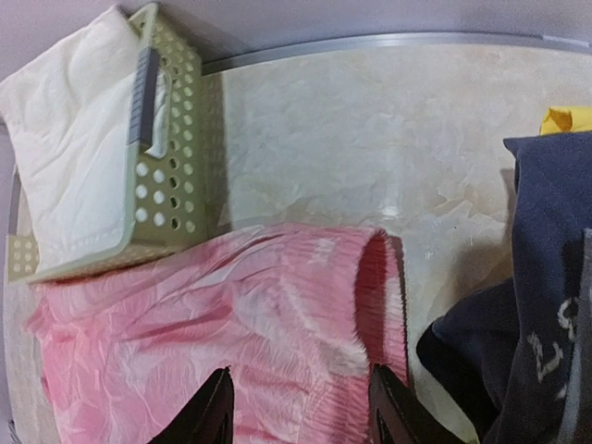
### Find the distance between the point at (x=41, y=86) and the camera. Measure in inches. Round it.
10 inches

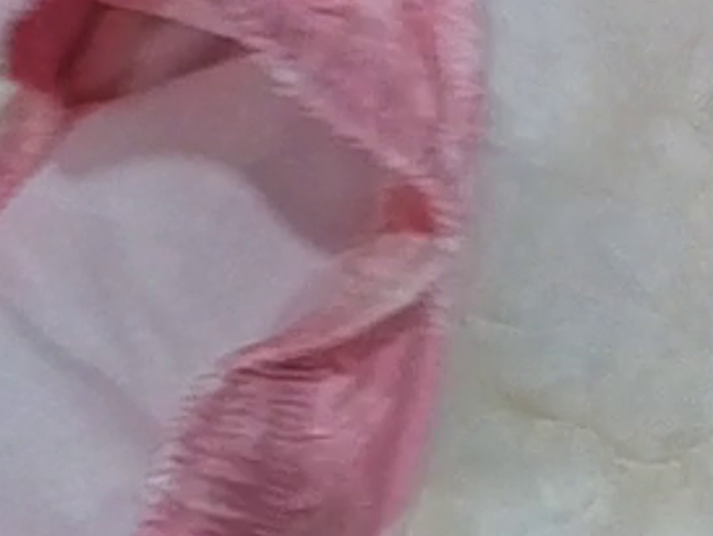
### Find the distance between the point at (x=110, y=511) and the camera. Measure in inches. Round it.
9 inches

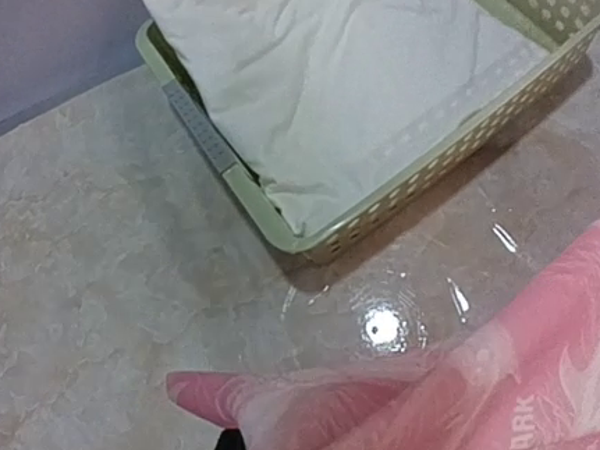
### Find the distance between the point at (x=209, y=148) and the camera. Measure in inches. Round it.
10 inches

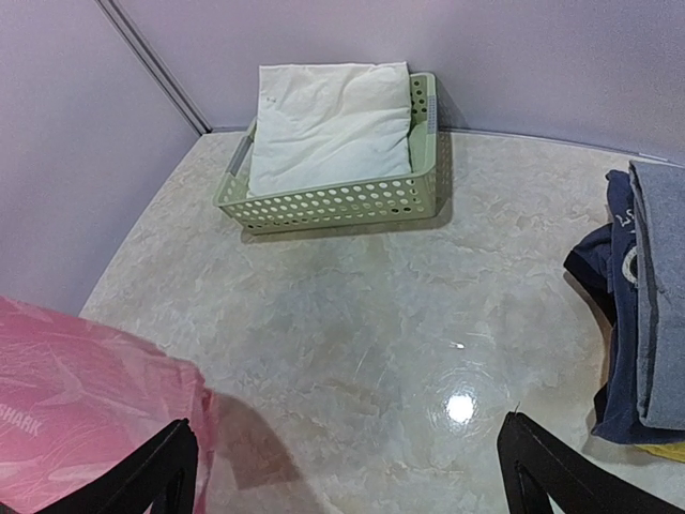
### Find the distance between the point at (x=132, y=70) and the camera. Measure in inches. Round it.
25 inches

